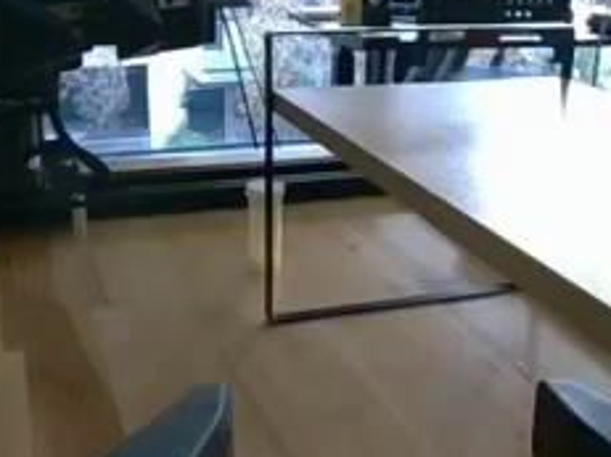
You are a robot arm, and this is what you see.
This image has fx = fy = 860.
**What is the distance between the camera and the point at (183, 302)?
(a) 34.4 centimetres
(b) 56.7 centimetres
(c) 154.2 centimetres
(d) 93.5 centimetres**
b

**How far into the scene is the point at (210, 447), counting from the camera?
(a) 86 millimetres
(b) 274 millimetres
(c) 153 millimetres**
a

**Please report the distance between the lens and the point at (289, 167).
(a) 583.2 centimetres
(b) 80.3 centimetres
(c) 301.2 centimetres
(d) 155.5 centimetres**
b

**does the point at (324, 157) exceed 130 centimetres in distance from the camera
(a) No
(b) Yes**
a

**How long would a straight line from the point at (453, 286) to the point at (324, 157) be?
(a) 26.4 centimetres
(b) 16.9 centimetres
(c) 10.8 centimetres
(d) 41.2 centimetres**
a

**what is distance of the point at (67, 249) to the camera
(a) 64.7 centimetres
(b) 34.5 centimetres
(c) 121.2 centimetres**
a

